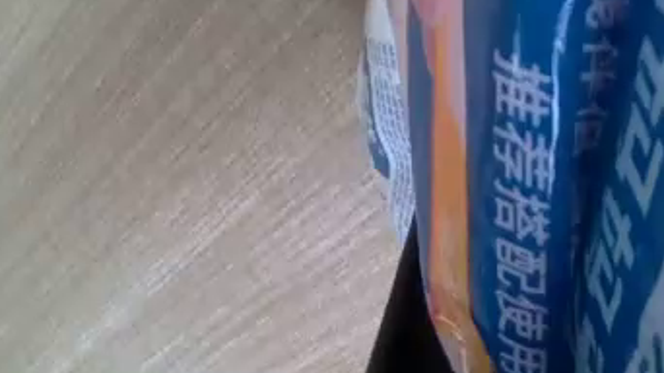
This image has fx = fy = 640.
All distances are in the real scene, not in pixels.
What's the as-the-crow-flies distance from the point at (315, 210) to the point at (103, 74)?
approx. 10.6 centimeters

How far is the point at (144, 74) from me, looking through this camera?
approx. 25.0 centimeters

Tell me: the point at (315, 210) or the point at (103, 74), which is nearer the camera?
the point at (315, 210)

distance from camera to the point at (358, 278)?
approx. 20.5 centimeters

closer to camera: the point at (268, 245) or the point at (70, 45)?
the point at (268, 245)

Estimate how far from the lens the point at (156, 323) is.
approx. 25.5 centimeters

